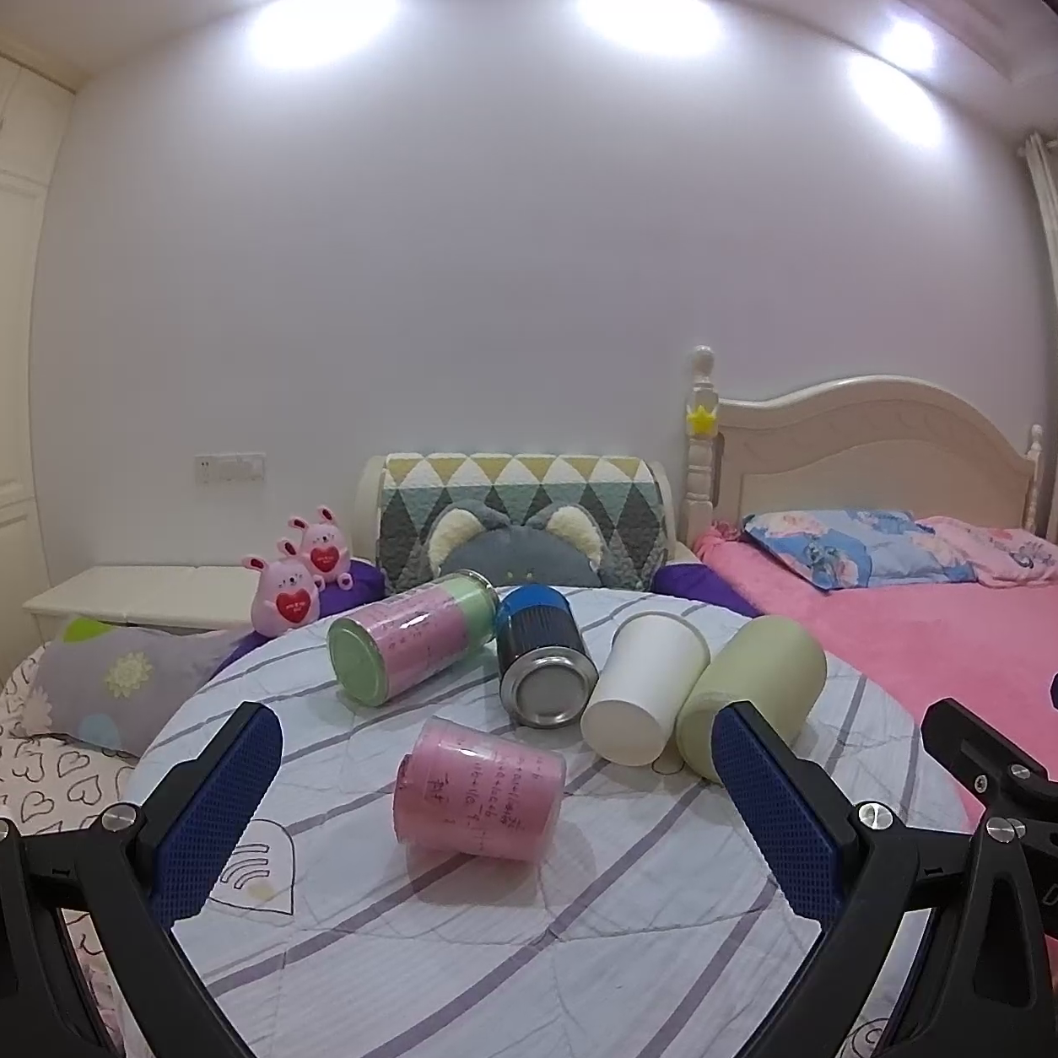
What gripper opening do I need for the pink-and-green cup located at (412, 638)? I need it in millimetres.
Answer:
65 millimetres
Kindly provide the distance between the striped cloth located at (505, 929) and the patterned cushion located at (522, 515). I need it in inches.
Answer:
39.5 inches
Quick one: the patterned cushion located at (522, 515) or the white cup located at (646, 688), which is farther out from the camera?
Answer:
The patterned cushion
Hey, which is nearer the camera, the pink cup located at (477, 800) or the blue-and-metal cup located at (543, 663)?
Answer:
The pink cup
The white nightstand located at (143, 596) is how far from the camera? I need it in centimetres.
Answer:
118.4 centimetres
